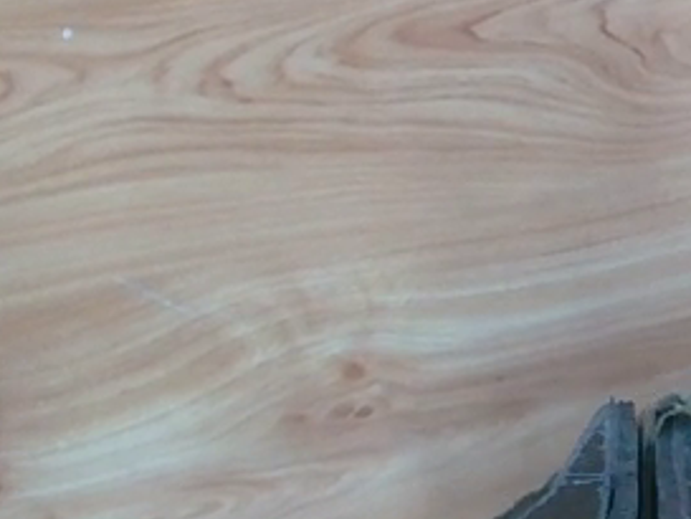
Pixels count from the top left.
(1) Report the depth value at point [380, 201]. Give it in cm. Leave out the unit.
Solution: 31.0
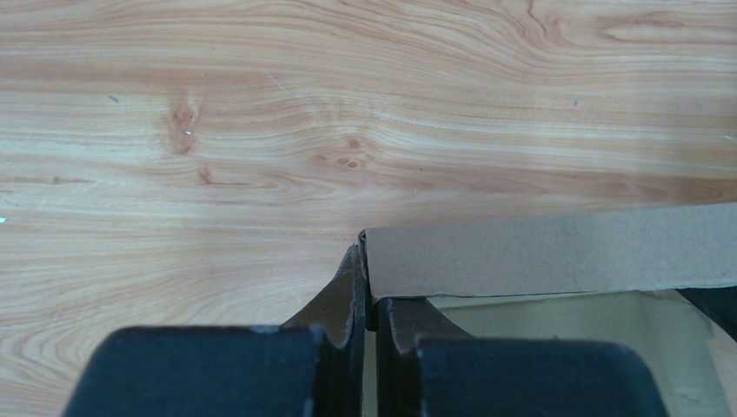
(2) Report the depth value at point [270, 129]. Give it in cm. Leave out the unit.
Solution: 19.8
